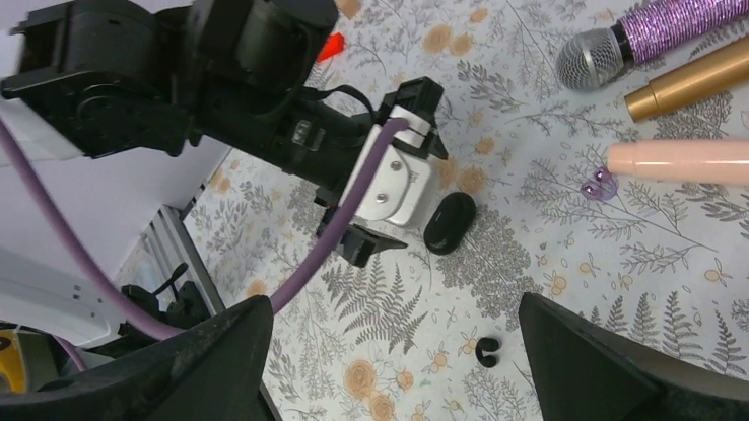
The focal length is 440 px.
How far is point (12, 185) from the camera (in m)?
0.659
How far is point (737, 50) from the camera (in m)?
0.321
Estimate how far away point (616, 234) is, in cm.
36.3
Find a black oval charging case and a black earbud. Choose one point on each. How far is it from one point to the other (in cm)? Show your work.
Black oval charging case: at (449, 225), depth ≈ 42.8 cm
Black earbud: at (487, 344), depth ≈ 38.9 cm
Gap in the image plane ≈ 11.1 cm
Depth gap = 42.8 - 38.9 = 3.9 cm
Total distance = sqrt(gap in the image plane^2 + depth gap^2) = sqrt(11.1^2 + 3.9^2) = 11.8 cm
